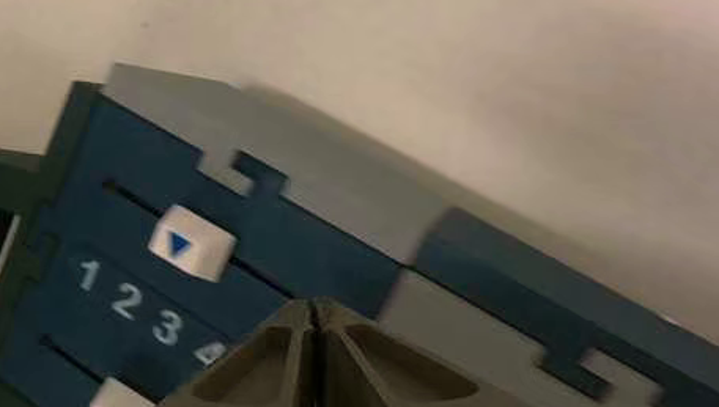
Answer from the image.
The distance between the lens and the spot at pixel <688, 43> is 23.1 cm.
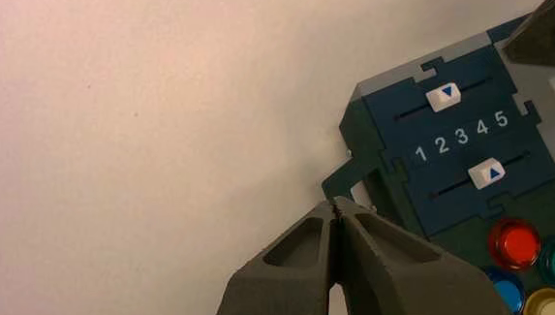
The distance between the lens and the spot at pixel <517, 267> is 24.9 cm.
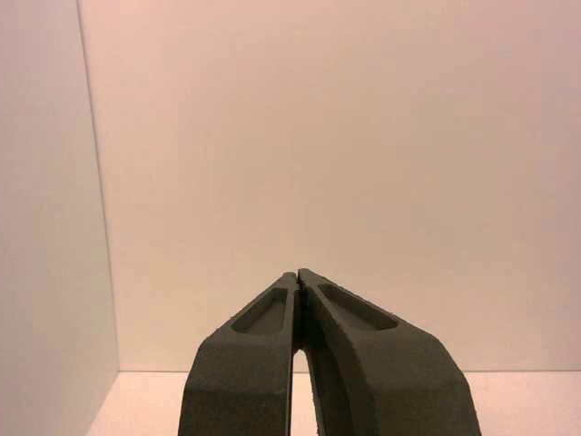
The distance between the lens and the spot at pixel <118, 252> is 60.0 cm.
